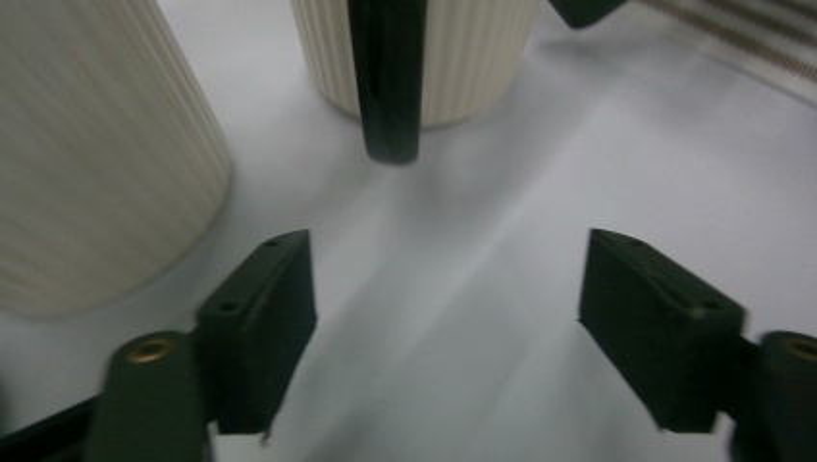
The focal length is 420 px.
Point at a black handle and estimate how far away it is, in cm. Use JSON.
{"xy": [386, 22], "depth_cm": 7.9}
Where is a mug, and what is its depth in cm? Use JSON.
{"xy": [413, 60], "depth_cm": 8.7}
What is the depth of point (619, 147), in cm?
15.3
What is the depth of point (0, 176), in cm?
7.5
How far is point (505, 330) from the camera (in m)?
0.121
